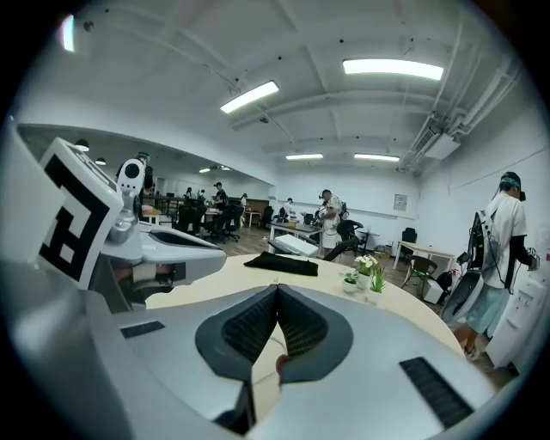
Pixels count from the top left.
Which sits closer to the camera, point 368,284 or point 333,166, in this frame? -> point 368,284
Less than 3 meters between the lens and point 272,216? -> no
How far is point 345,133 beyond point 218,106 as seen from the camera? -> ~0.55 meters
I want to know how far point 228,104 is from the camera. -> ~1.73 meters
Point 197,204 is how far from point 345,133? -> ~4.10 meters
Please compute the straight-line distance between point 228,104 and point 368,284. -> ~2.93 meters
